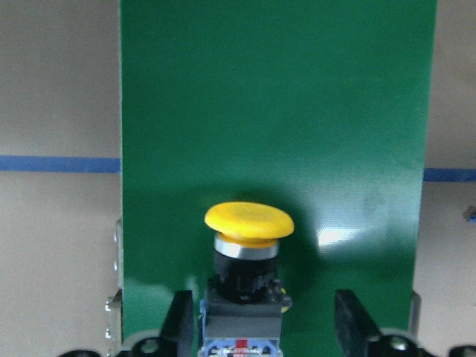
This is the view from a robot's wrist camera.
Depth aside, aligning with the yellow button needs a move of 0.8 cm left and 4.0 cm up.
